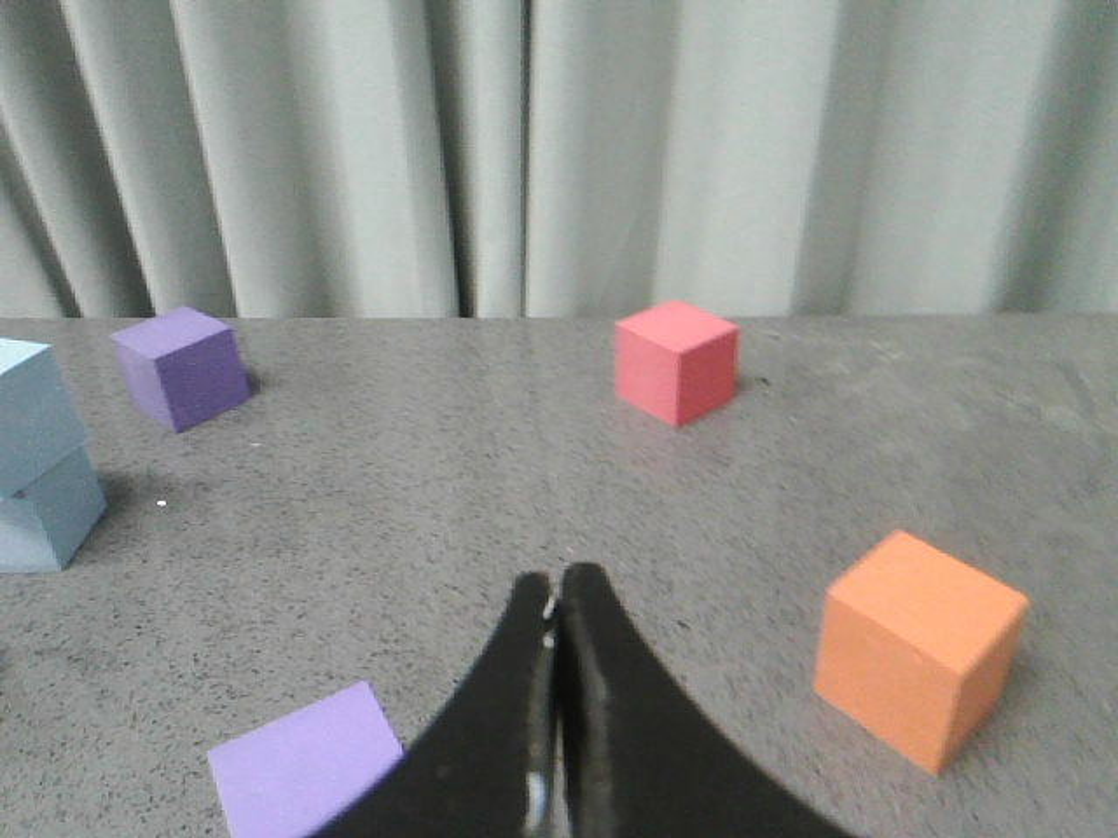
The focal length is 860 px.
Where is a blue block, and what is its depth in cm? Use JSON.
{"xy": [41, 423], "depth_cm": 46.3}
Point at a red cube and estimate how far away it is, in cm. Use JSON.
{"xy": [676, 350], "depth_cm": 56.9}
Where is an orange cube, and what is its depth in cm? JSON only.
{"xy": [921, 629], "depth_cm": 35.2}
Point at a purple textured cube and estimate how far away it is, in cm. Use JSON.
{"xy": [292, 772], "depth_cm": 30.4}
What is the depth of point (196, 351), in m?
0.598
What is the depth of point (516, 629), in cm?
9.5
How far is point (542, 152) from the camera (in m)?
0.683
